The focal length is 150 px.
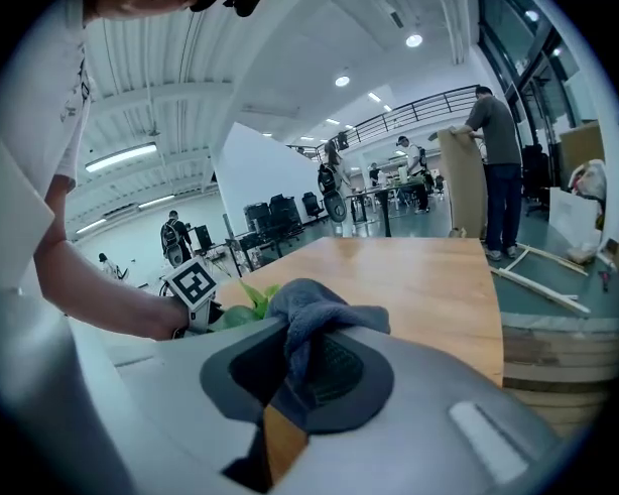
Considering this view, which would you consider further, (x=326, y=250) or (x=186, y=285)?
(x=326, y=250)

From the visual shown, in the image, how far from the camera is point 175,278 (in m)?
0.191

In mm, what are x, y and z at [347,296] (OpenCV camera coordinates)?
(122, 159, 472)

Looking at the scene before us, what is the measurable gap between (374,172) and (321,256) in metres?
5.425

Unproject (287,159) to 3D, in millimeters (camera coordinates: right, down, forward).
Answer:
(-687, -2835, 4453)

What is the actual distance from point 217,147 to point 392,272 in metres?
3.572

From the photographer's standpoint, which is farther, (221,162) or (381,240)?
(221,162)

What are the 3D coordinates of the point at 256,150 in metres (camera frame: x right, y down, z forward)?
(-1.409, -2.601, 3.518)

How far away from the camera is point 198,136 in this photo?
208.6 centimetres

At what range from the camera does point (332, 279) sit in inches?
23.60

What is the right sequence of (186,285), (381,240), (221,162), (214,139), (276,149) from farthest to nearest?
(276,149)
(221,162)
(214,139)
(381,240)
(186,285)

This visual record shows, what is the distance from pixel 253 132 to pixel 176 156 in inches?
85.31

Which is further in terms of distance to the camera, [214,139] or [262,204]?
[262,204]

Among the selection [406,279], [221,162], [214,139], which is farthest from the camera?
[221,162]

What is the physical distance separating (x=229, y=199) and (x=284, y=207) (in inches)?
50.99

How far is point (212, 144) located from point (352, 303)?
11.956ft

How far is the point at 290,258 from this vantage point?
96.8 cm

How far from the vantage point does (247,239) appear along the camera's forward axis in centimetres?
176.9

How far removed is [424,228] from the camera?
2226mm

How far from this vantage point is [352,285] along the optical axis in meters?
0.525

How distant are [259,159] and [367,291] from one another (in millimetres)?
4281

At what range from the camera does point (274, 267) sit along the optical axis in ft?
2.885

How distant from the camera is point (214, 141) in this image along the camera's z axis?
7.380ft
